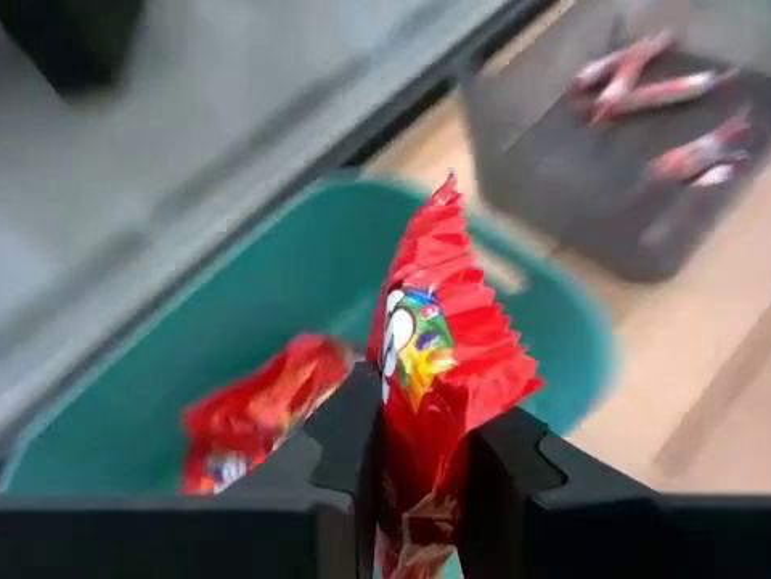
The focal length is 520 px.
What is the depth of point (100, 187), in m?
1.801
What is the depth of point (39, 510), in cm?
3.5
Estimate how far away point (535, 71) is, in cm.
35.5
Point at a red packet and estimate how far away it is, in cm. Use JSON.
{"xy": [456, 367], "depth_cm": 7.7}
